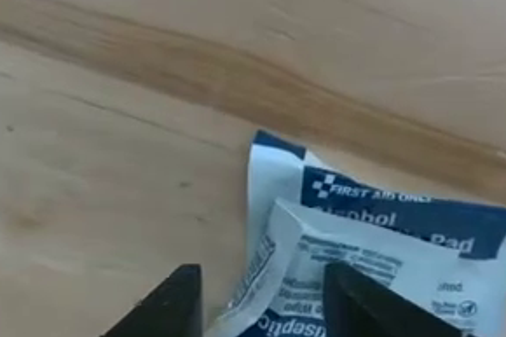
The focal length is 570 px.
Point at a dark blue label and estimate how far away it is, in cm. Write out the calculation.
Position in the image: (459, 226)
Opposite edges: (300, 193), (505, 237)
Size in the image = √((505 − 300)² + (237 − 193)²) = 210 px
True size ≈ 4.0 cm
Distance = focal length × true size / size in the image = 570 × 4.0 / 210 = 10.9 cm
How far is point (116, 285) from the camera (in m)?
0.120
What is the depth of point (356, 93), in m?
0.101
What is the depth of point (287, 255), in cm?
11.1
